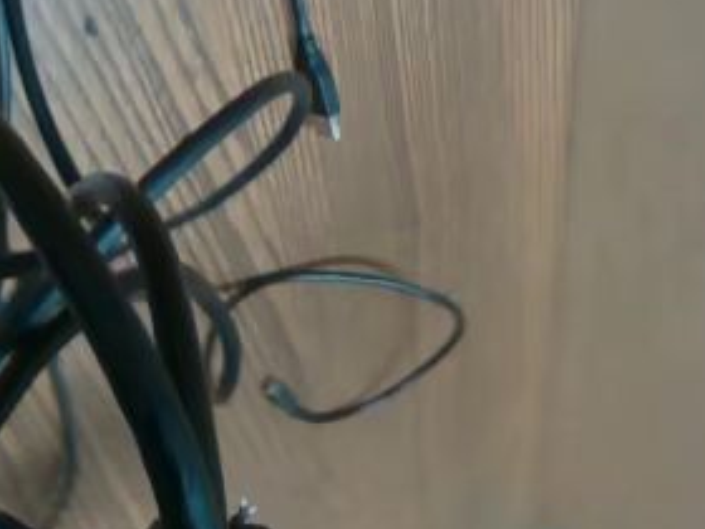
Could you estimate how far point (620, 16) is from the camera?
1.671 ft

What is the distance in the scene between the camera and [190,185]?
0.34 meters

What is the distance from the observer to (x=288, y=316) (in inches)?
16.73

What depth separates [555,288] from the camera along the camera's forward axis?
0.68m

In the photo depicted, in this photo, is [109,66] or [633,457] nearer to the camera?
[109,66]

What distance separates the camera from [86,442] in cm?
34.9

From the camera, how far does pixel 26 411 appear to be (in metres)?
0.32

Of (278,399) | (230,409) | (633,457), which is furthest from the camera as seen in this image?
(633,457)

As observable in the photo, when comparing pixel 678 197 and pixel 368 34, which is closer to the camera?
pixel 368 34

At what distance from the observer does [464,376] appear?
2.046 feet

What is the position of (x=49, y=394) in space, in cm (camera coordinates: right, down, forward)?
(-12.5, 5.3, 32.2)

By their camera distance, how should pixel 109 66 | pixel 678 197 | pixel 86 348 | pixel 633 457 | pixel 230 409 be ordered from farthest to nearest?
pixel 633 457, pixel 678 197, pixel 230 409, pixel 86 348, pixel 109 66

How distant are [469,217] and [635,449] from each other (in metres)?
0.34

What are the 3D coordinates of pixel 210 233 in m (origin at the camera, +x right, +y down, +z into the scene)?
(-0.064, -0.014, 0.357)

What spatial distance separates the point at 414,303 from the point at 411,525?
23.8 cm

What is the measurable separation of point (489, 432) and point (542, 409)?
9.6cm

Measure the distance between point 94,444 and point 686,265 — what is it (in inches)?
16.59

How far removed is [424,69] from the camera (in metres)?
0.43

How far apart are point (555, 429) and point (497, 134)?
395 mm

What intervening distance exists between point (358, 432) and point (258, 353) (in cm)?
14.1

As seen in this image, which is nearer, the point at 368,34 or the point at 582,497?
the point at 368,34

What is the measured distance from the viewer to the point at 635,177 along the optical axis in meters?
0.57

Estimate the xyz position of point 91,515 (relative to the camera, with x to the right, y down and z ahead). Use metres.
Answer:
(-0.123, 0.119, 0.371)
